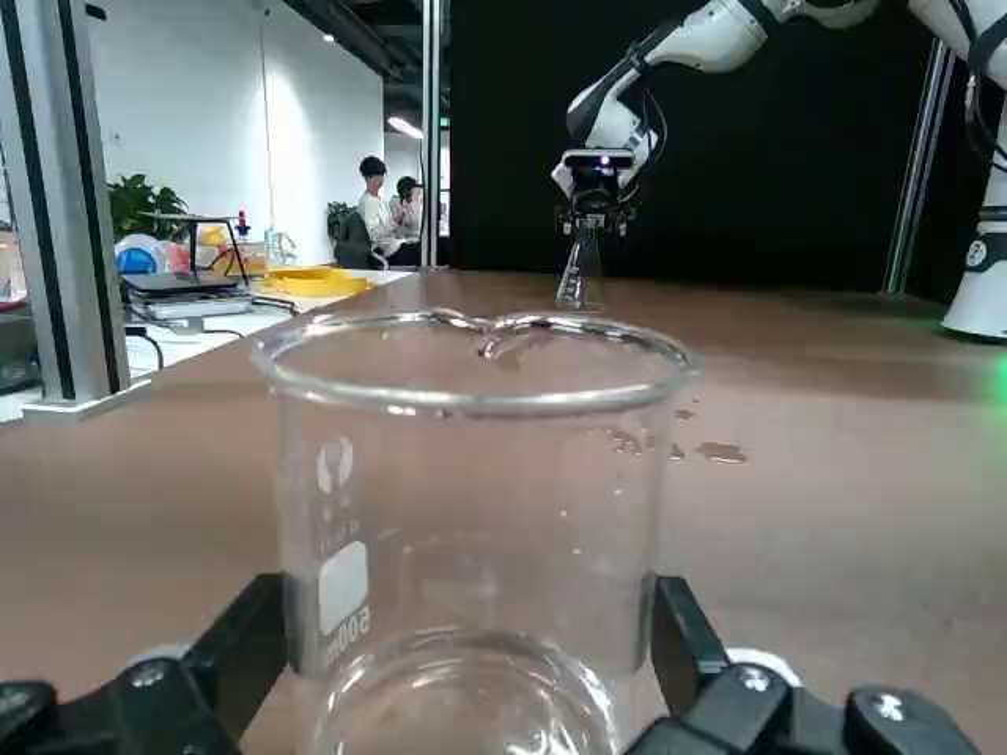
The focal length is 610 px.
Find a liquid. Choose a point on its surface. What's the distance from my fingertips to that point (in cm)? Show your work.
Where the fingertips would meet: pixel (473, 584), depth ~ 15.6 cm
Liquid: pixel (452, 691), depth ~ 15.9 cm
Forward = object depth - fingertip depth = 15.9 - 15.6 = 0.3 cm
Right of the fingertips ~ -0.6 cm
Down from the fingertips ~ 3.0 cm
Straight-line distance = sqrt(forward**2 + right**2 + down**2) = sqrt(0.3**2 + (-0.6)**2 + 3.0**2) = 3.1 cm
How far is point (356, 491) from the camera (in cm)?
15.4
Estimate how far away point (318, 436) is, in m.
0.152
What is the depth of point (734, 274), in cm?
153.0
